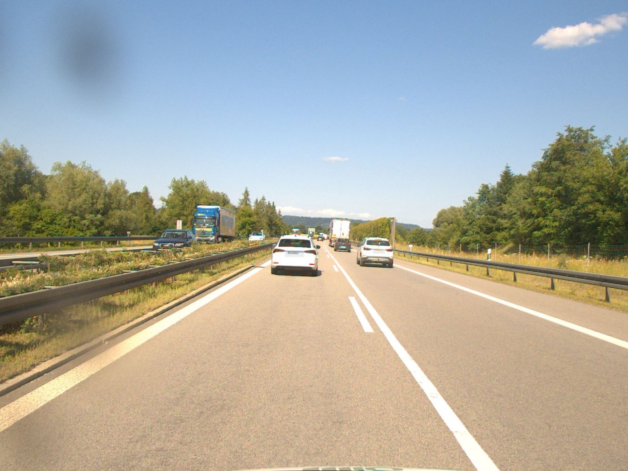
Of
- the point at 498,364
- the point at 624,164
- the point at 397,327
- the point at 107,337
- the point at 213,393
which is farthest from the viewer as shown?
the point at 624,164

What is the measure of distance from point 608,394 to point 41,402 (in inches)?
212

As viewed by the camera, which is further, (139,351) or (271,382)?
(139,351)

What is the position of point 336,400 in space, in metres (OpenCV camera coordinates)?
(0.21, 1.46, 5.89)

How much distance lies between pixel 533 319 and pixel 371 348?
5093 millimetres

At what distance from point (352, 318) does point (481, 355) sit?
3799 millimetres

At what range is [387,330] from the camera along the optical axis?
33.6 feet

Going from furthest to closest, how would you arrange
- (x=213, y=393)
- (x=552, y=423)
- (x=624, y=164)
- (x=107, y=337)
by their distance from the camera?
(x=624, y=164), (x=107, y=337), (x=213, y=393), (x=552, y=423)

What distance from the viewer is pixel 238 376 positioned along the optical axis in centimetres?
684

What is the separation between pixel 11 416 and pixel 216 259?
1639cm

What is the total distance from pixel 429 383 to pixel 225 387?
2.12 m

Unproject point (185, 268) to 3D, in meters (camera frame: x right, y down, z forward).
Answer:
(-3.36, 0.83, 16.57)

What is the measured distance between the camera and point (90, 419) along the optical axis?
16.9 feet

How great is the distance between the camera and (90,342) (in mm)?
8311

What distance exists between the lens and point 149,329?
32.3 feet

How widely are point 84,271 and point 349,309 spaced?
5.32 metres

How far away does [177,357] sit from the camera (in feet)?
25.3

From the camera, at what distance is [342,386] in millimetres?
6459

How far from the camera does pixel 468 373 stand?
7.05 metres

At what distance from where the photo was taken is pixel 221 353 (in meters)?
8.10

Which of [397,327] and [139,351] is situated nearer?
[139,351]

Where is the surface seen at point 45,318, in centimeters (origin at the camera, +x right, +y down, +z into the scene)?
(-375, 110, 887)

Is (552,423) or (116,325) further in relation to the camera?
(116,325)
